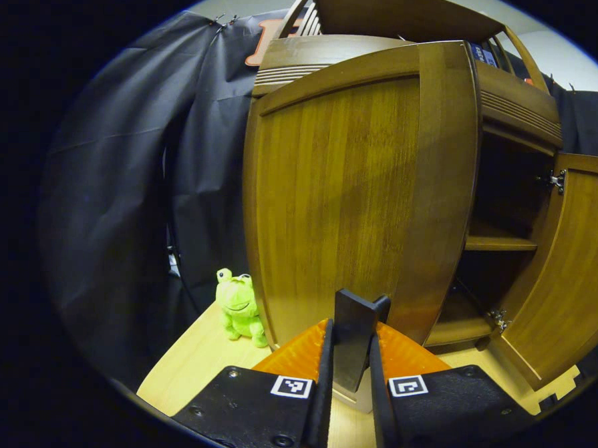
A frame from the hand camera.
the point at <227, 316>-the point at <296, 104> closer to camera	point at <296, 104>
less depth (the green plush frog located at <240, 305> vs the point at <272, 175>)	point at <272, 175>
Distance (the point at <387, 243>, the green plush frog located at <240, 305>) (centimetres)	17.5
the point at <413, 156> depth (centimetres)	7.5
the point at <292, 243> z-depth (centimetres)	13.7
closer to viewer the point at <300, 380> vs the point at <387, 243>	point at <300, 380>
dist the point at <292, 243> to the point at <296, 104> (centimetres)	10.0
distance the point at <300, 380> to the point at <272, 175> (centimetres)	12.7
